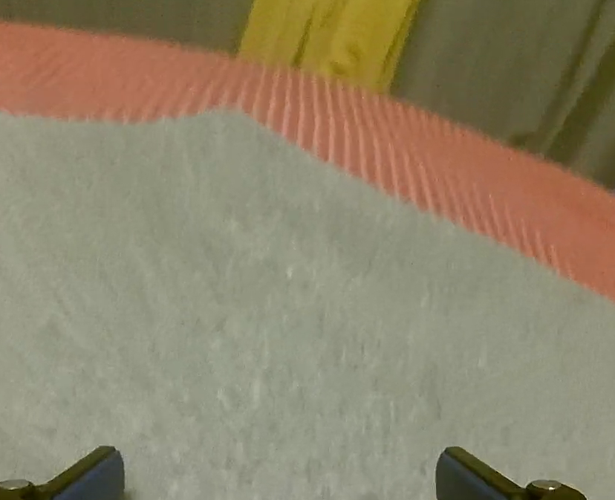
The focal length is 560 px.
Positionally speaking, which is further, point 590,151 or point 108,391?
point 590,151

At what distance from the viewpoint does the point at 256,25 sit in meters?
1.093

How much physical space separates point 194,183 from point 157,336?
0.282ft

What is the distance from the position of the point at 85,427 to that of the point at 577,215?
1.623ft

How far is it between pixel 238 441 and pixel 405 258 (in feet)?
0.441

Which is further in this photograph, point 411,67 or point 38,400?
point 411,67

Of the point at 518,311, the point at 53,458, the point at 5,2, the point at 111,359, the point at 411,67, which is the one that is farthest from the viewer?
the point at 411,67

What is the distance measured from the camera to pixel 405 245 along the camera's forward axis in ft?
0.944

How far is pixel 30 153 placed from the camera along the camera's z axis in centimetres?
25.3

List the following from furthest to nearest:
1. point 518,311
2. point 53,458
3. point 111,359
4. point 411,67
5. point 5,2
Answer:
point 411,67 → point 5,2 → point 518,311 → point 111,359 → point 53,458

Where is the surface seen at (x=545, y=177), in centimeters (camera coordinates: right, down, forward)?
(25.5, -8.4, 56.0)

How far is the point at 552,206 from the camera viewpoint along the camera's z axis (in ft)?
1.666

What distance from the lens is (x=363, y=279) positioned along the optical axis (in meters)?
0.262

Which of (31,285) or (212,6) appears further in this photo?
(212,6)

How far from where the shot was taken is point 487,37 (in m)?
1.137

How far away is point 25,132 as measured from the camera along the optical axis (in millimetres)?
263

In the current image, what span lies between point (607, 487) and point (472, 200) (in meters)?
0.275

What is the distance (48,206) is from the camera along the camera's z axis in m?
0.235

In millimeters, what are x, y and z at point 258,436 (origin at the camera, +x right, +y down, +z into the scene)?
(-17, 67, 193)

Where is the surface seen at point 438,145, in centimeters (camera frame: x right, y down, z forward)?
(12.3, -10.0, 51.4)

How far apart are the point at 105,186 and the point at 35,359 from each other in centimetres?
9.6

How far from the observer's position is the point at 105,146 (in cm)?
26.8

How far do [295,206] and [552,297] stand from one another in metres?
0.175
